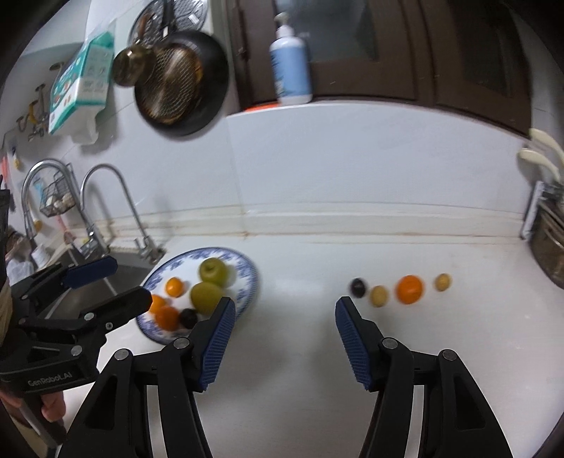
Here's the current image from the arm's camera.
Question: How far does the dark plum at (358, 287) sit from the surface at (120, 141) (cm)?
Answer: Approximately 62.2 centimeters

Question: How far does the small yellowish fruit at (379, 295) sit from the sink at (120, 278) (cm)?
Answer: Approximately 55.5 centimeters

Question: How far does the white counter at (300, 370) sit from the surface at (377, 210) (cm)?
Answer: Approximately 31.8 centimeters

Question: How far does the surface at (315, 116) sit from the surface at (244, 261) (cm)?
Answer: Approximately 27.9 centimeters

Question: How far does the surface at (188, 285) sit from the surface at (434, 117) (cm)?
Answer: Approximately 52.8 centimeters

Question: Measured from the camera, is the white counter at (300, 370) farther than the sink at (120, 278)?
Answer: No

